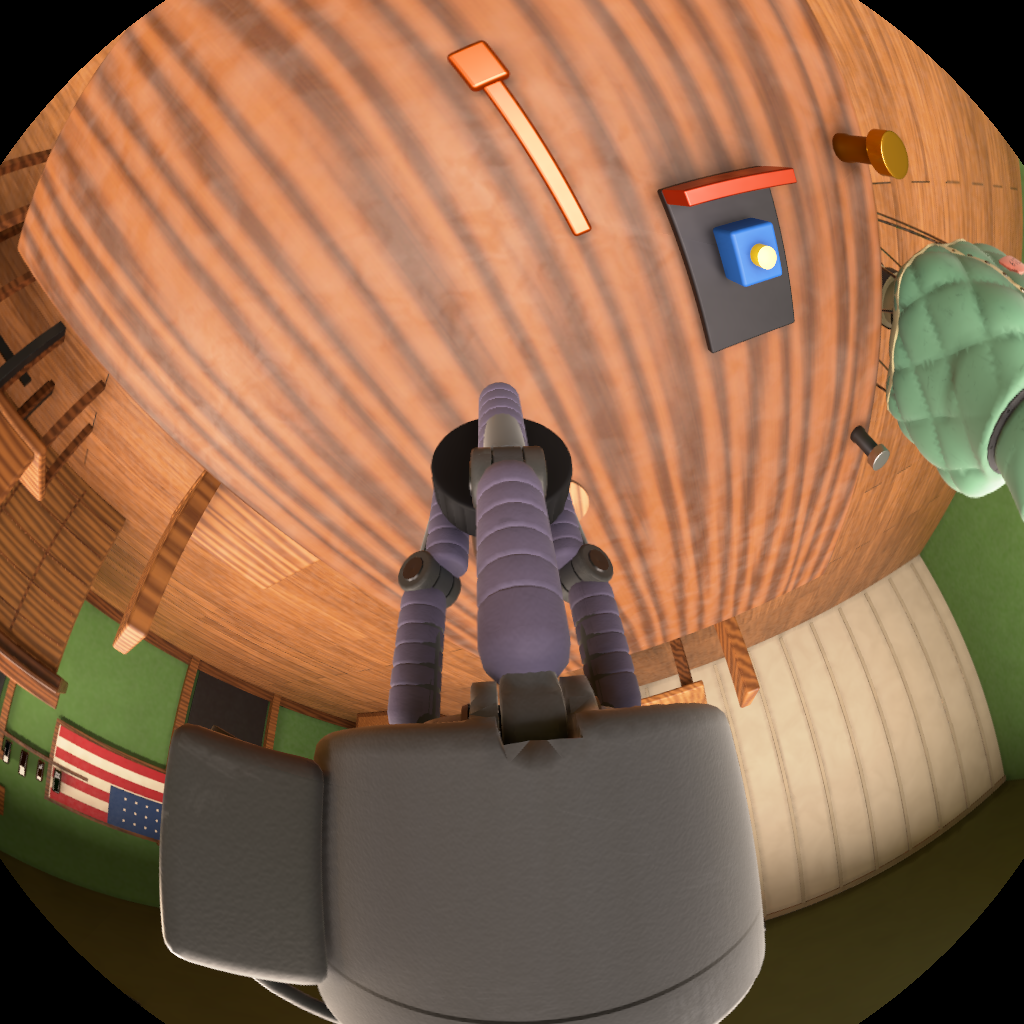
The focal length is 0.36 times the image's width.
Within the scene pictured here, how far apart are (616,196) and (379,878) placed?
384mm

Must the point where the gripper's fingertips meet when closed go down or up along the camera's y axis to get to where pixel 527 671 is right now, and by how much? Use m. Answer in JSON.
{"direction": "down", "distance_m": 0.037}

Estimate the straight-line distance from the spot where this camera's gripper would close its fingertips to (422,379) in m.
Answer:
0.27

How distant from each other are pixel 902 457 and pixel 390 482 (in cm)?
293.4

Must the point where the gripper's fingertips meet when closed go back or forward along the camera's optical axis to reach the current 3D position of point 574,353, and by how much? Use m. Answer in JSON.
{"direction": "forward", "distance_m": 0.213}

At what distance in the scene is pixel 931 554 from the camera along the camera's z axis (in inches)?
94.30

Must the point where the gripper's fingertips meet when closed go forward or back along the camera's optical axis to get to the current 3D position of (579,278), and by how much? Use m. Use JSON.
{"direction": "forward", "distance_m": 0.157}

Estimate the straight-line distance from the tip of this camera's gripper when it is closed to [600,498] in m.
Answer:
0.39

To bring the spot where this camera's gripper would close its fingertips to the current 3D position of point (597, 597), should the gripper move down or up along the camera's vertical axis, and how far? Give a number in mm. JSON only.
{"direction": "down", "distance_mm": 41}

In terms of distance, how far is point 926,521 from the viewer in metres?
2.11

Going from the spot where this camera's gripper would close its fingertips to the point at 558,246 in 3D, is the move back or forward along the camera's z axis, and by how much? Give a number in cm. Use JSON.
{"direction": "forward", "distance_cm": 13.4}

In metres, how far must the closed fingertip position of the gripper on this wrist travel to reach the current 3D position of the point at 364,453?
0.34

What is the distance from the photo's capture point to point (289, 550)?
0.96 metres

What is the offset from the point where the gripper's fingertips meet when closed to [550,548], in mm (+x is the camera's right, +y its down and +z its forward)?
(10, 22, -68)

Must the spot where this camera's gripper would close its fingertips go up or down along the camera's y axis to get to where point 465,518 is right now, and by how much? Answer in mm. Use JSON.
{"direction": "down", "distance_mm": 18}

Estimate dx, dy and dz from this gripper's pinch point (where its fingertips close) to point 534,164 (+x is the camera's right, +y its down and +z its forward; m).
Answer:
(0.022, -0.260, 0.074)

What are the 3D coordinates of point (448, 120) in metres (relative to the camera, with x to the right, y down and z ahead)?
(-0.050, -0.308, 0.173)

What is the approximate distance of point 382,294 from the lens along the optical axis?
284 millimetres

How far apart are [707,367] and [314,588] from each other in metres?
2.24

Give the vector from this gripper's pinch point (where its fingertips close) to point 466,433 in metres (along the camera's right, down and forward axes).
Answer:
(-0.011, -0.010, -0.009)
